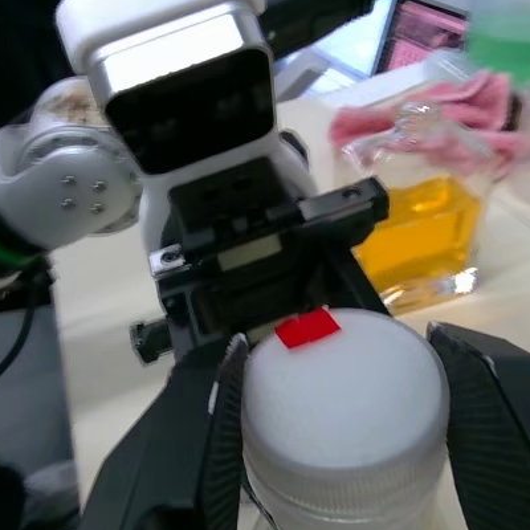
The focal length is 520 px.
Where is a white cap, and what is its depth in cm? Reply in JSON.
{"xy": [346, 408], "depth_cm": 8.4}
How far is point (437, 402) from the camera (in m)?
0.083
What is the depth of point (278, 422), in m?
0.084
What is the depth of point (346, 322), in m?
0.099
